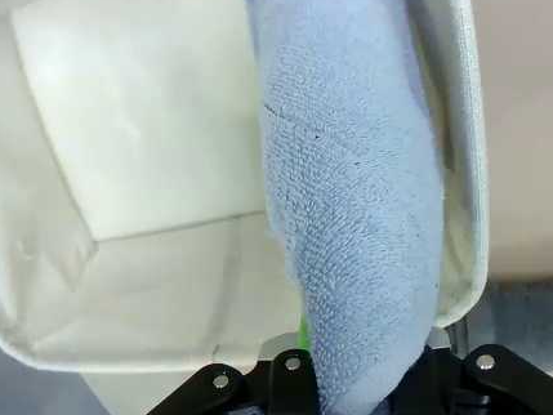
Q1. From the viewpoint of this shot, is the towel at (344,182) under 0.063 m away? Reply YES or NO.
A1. NO

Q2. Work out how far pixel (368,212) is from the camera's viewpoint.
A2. 0.113 m.

